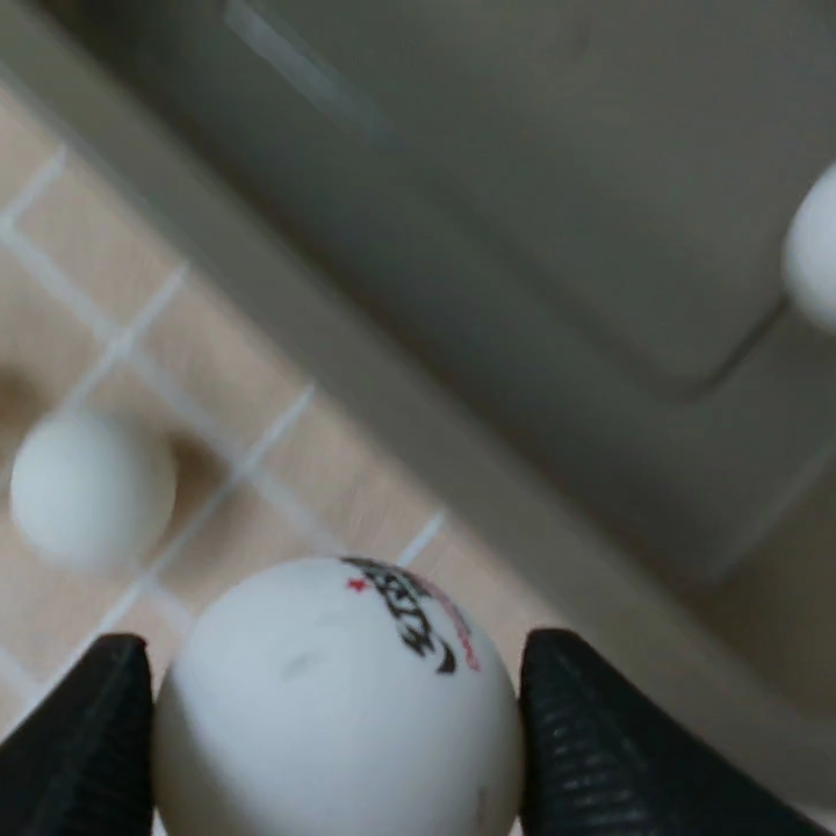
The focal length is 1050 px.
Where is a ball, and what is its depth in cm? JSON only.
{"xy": [340, 727], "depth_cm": 9.8}
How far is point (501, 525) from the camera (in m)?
0.179
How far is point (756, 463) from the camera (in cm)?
26.2
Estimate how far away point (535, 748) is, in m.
0.108
